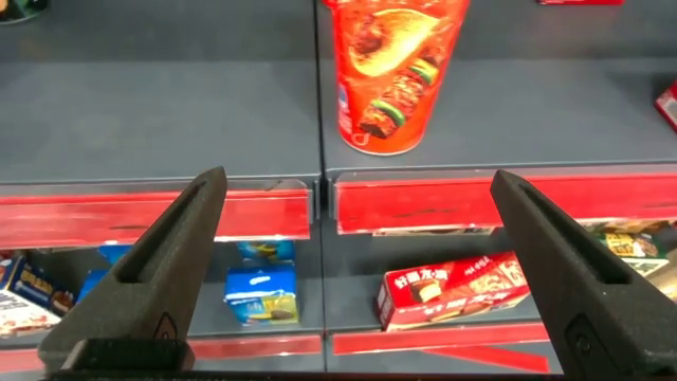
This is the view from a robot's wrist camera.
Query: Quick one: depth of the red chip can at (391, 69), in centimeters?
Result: 18.7 cm, roughly.
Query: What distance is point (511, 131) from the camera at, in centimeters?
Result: It's 25.0 cm away.
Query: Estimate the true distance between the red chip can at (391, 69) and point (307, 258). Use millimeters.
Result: Estimated: 414 mm.
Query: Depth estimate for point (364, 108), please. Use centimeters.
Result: Estimated at 20.9 cm.
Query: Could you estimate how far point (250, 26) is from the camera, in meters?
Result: That's 0.333 m.
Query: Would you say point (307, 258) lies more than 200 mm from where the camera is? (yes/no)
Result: yes
